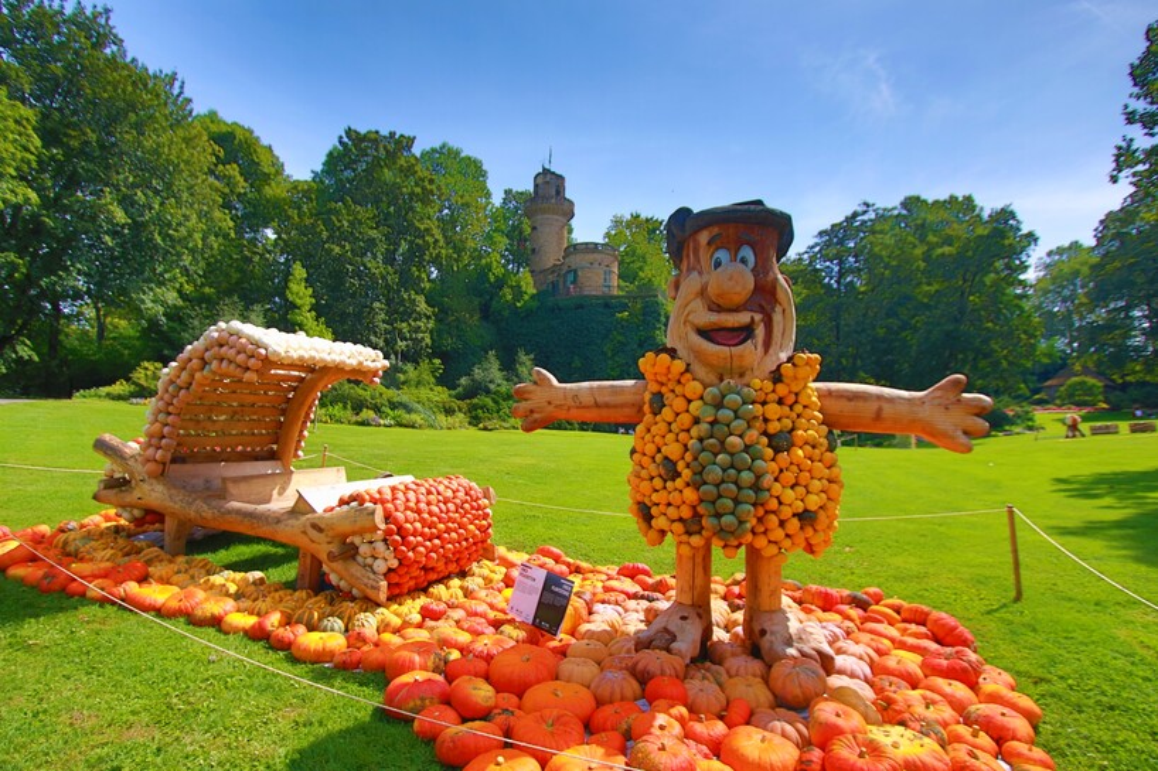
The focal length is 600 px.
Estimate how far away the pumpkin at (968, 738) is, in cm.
283.4
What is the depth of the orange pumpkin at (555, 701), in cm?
306.1
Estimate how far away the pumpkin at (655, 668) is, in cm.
339.5
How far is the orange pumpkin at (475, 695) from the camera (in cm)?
301.9
